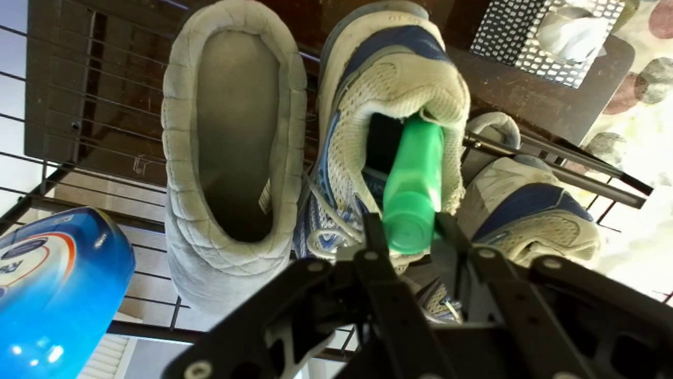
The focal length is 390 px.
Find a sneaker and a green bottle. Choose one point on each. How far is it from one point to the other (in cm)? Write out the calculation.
Sneaker: at (404, 78), depth ~ 19.3 cm
Green bottle: at (416, 163), depth ~ 18.1 cm
Gap across the image ~ 4.4 cm
Depth gap = 19.3 - 18.1 = 1.2 cm
Straight-line distance = sqrt(gap across the image**2 + depth gap**2) = sqrt(4.4**2 + 1.2**2) = 4.6 cm
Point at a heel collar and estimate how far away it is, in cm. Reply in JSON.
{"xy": [447, 108], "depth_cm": 19.7}
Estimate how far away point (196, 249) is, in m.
0.262
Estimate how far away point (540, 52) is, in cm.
50.3
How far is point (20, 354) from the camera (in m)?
0.220
